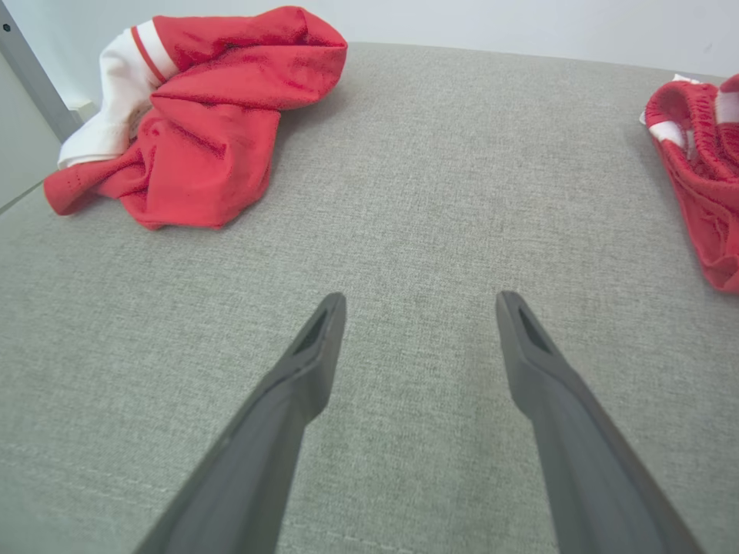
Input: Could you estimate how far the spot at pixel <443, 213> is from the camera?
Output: 0.201 meters
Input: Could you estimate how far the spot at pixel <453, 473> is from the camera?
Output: 0.131 meters
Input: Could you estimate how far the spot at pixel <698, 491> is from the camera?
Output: 0.113 meters
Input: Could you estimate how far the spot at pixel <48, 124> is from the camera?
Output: 0.799 meters
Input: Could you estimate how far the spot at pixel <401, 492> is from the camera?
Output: 0.132 meters
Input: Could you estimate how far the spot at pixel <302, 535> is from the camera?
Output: 0.132 meters
